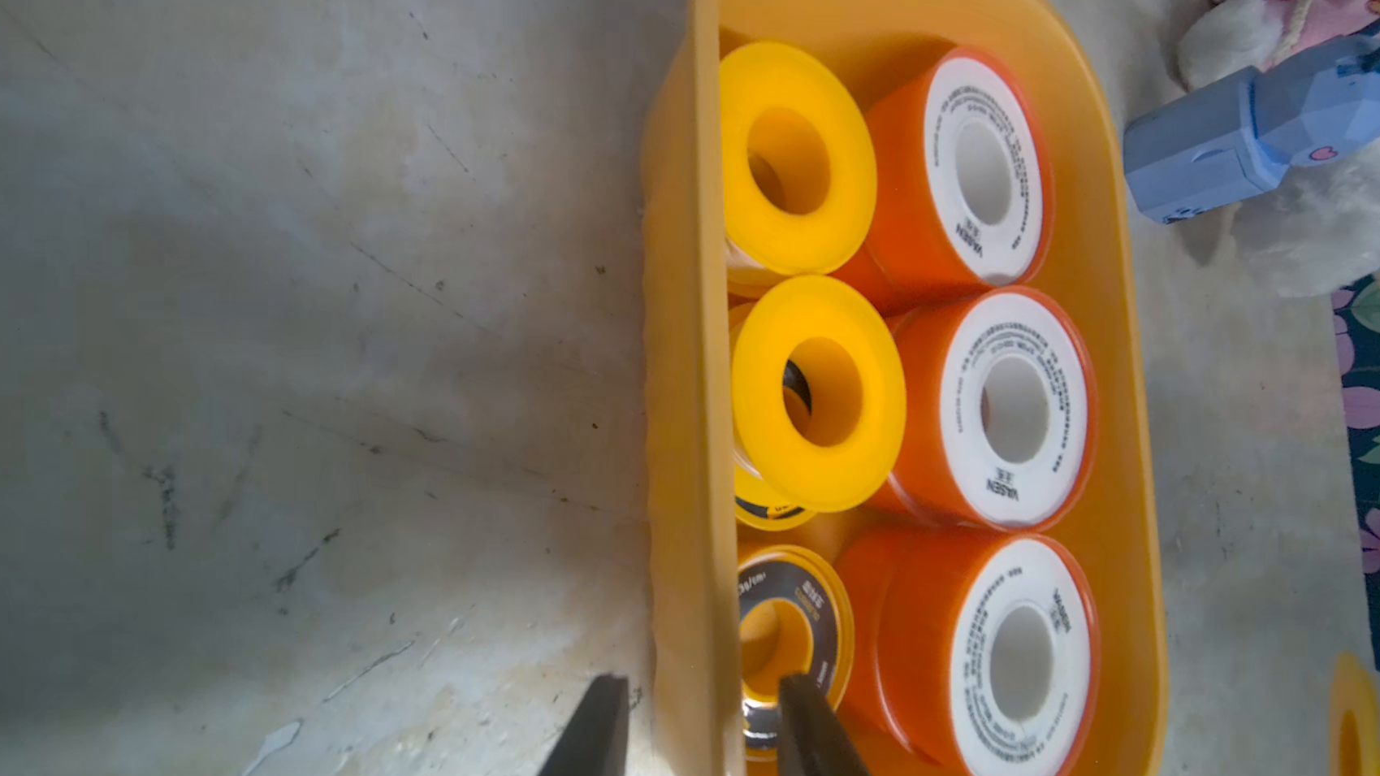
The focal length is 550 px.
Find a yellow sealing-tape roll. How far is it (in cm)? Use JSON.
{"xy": [793, 123], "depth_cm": 14.9}
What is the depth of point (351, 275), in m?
0.136
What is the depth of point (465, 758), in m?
0.139
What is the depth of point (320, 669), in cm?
12.7
